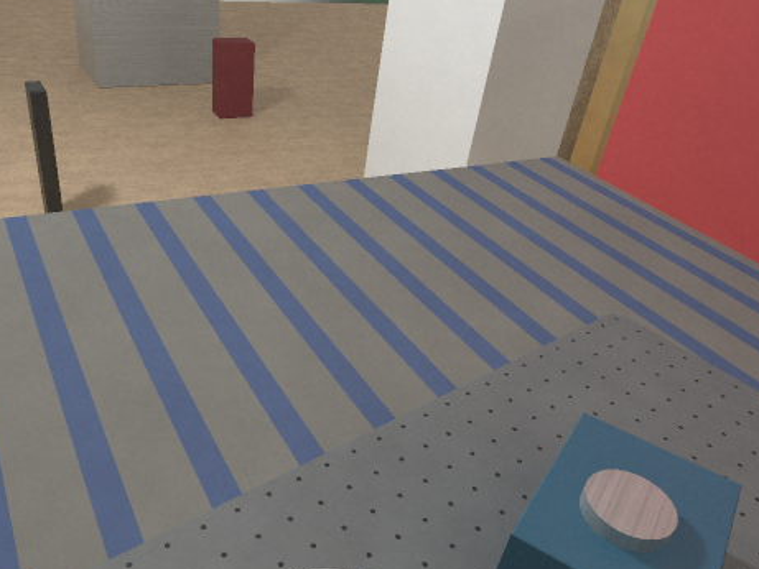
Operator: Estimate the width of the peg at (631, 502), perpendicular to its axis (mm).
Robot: 31 millimeters.
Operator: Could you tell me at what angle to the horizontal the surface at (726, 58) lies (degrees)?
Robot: 90°.
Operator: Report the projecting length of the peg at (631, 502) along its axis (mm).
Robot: 7 millimeters.
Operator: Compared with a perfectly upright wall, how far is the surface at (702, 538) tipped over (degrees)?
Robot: 90°.
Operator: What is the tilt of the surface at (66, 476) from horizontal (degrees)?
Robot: 0°.
